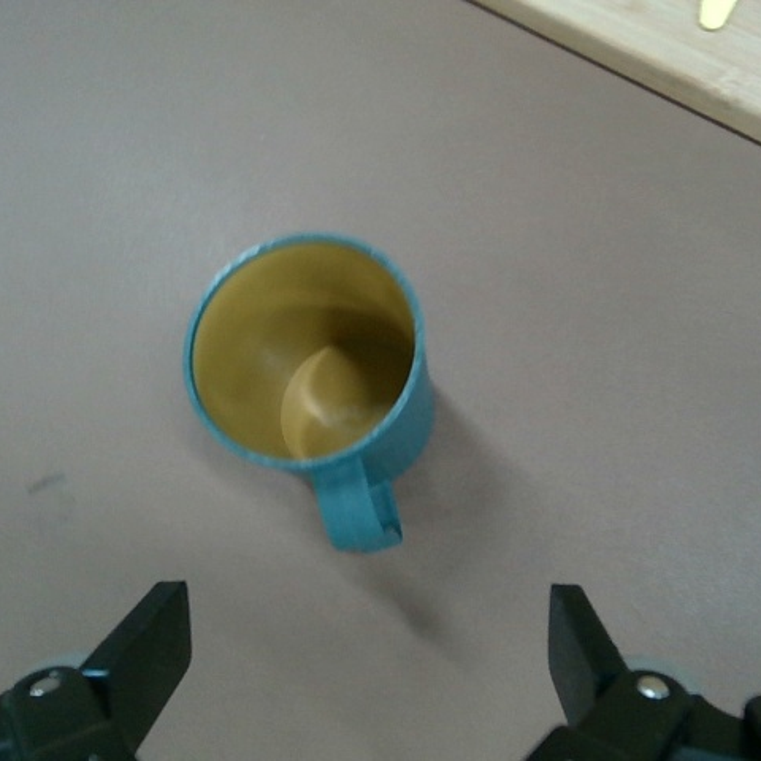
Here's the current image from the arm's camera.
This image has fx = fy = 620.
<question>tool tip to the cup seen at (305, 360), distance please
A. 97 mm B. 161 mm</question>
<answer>B</answer>
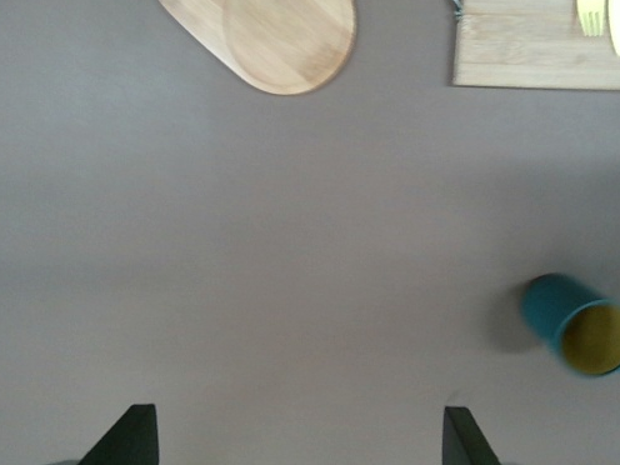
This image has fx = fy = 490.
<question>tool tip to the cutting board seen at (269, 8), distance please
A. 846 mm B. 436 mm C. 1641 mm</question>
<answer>B</answer>
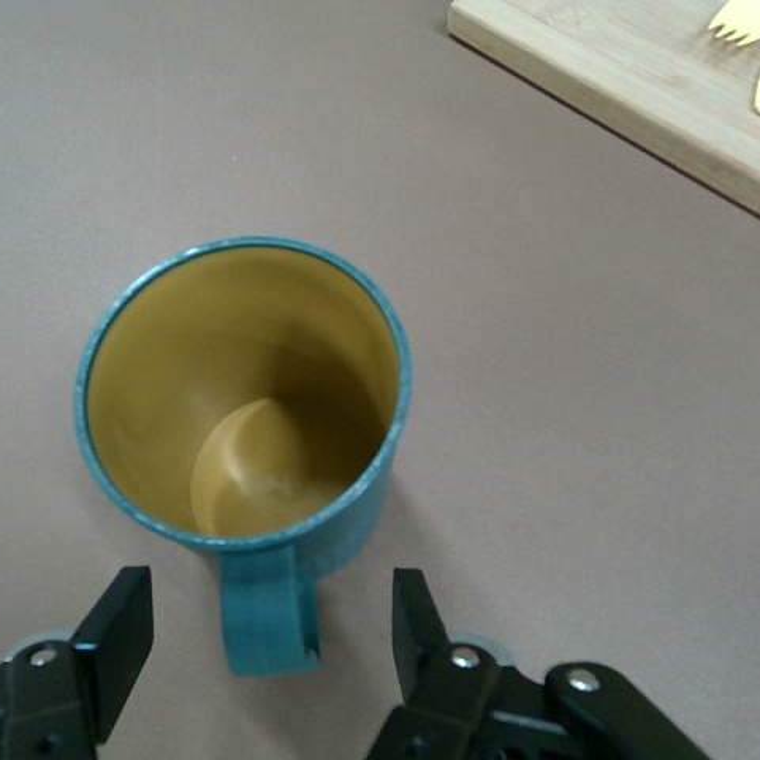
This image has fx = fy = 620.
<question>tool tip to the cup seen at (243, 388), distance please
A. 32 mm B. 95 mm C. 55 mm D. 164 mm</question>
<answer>B</answer>
